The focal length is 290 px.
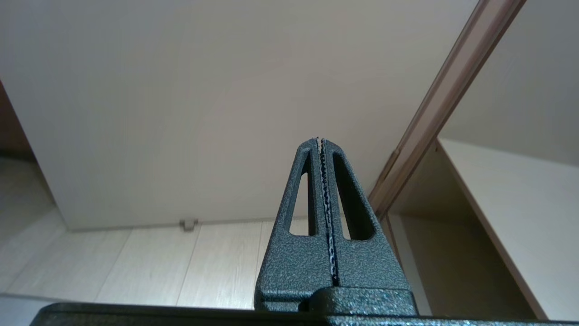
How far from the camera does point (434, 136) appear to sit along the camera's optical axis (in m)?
0.80

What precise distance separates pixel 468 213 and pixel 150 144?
103.5 cm

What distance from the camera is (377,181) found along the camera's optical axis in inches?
38.08

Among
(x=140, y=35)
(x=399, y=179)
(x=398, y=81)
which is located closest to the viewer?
(x=140, y=35)

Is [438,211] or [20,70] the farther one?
[438,211]

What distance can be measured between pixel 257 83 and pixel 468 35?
0.47m

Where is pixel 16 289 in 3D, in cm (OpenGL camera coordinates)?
(-66.3, -30.0, -70.4)

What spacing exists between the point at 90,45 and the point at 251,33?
0.972ft

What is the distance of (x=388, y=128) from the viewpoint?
0.81m

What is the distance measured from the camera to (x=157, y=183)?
2.547ft

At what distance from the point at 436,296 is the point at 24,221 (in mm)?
1229

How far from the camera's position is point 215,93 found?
63.8cm

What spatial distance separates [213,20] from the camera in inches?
21.21

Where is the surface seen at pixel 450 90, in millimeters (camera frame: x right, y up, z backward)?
(388, 181, -708)

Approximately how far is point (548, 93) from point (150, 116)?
926mm

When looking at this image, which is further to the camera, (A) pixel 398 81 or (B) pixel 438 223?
(B) pixel 438 223

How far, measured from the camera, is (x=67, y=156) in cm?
67.0

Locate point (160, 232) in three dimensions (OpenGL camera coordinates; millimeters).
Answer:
(-391, -200, -871)

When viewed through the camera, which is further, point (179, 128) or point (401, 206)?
point (401, 206)

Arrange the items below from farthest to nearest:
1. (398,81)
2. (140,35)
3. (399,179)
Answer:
1. (399,179)
2. (398,81)
3. (140,35)

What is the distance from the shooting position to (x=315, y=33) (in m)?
0.59

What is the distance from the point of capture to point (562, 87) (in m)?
0.68

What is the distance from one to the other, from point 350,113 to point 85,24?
0.58m
